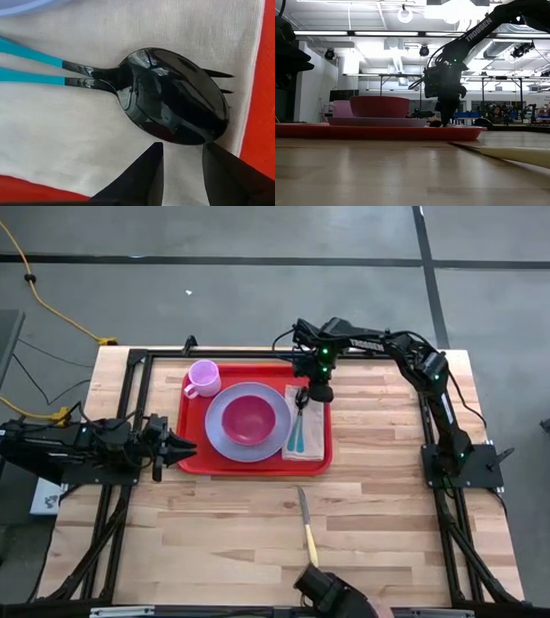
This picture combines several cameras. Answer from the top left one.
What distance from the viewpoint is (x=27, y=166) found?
150 mm

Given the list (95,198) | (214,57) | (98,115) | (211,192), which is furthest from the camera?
(98,115)

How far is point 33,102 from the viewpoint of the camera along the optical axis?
0.486 ft

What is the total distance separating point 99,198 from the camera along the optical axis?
0.060 metres

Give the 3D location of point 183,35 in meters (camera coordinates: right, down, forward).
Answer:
(0.023, -0.033, 0.114)

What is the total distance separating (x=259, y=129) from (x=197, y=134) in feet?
0.112

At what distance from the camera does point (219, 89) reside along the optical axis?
0.107m

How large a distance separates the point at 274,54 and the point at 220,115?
4.2cm

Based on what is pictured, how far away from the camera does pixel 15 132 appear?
154 millimetres

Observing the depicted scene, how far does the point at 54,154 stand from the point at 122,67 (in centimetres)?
6.9

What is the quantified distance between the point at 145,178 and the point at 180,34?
7.5 centimetres

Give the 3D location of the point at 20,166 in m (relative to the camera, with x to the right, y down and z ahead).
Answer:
(-0.073, 0.040, 0.151)

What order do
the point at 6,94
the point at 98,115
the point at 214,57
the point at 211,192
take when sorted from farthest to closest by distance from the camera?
the point at 6,94 > the point at 98,115 > the point at 214,57 > the point at 211,192

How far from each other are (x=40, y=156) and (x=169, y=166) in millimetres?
81

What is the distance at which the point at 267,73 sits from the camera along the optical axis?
0.110m

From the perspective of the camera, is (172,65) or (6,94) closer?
(172,65)

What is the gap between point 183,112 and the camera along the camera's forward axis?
0.355 feet

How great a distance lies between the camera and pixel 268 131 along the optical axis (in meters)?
0.112

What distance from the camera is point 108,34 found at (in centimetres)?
12.8

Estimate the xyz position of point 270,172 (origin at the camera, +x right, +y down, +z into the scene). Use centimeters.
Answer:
(6.9, 3.7, 11.3)

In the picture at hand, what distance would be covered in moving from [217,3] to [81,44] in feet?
0.244

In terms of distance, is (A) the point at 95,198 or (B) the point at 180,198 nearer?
(A) the point at 95,198

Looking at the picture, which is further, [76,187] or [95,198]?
[76,187]
